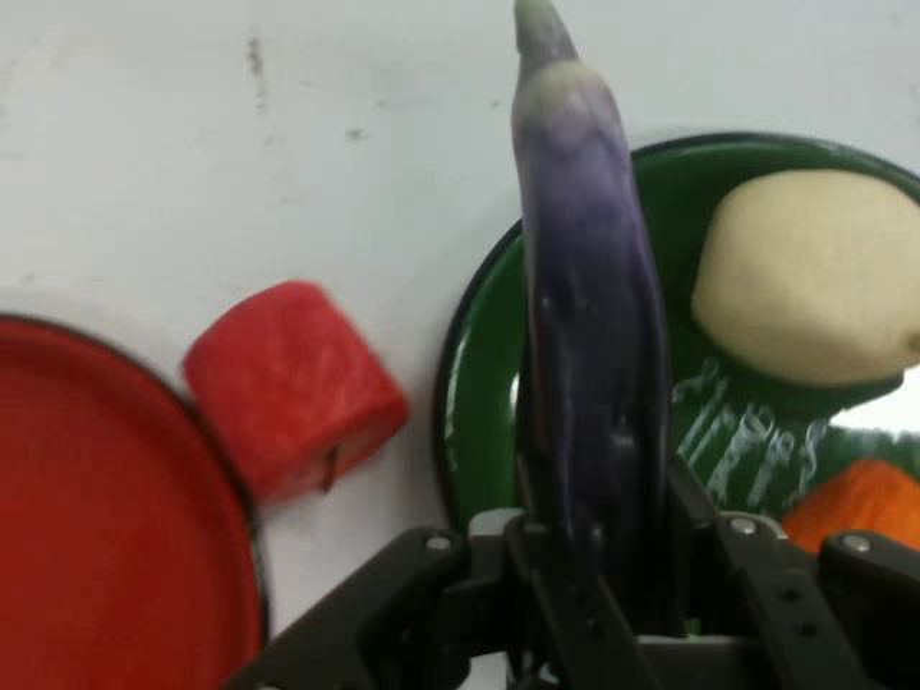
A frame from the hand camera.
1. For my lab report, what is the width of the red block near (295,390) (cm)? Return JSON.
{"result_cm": 5.8}
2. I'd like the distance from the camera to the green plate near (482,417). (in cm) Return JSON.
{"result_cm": 30.8}
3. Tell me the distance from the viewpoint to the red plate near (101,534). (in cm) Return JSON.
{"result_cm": 32.5}
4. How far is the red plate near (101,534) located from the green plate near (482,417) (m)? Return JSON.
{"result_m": 0.149}
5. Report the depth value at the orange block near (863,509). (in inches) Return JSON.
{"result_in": 10.5}
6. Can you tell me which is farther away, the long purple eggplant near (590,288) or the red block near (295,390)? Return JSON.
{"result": "red block"}
